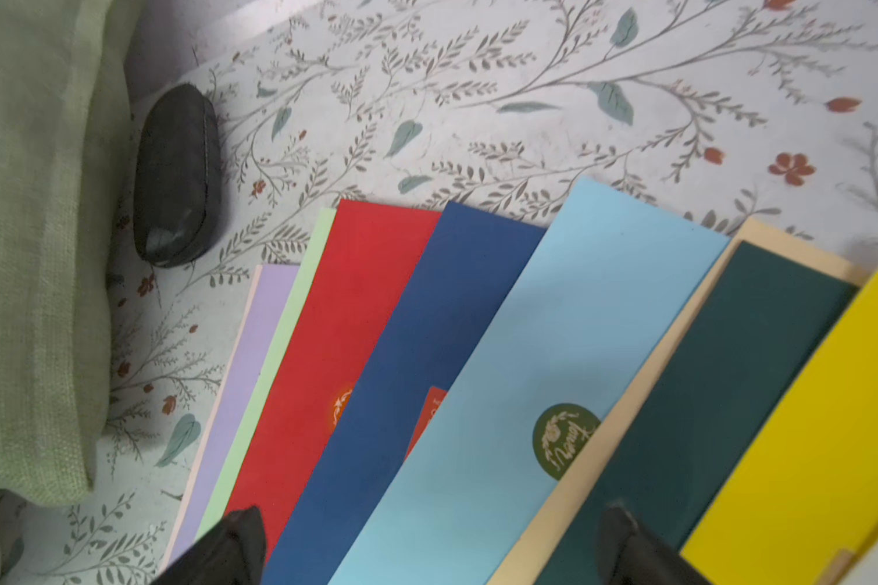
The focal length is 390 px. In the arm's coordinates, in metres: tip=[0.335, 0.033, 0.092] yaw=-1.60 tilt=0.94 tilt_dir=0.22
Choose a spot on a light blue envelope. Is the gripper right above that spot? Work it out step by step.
Light blue envelope: at (621, 260)
Going straight down, the gripper lands at: (493, 525)
Error right in the picture ~ 0.069 m
Error up in the picture ~ 0.108 m
Picture right, in the arm's axes = (cos(yaw), sin(yaw)) = (cos(-1.60), sin(-1.60)) = (-0.029, -1.000)
Picture up, in the arm's axes = (-sin(yaw), cos(yaw)) = (1.000, -0.029)
Move = error right * picture right + error up * picture up = 0.069 * (-0.029, -1.000) + 0.108 * (1.000, -0.029) = (0.106, -0.072) m
Goal = tip + move = (0.335, 0.033) + (0.106, -0.072) = (0.441, -0.039) m
Distance to move = sqrt(0.106**2 + (-0.072)**2) = 0.128 m
Lined up (within 0.02 m)? 0.128 >= 0.02, so no
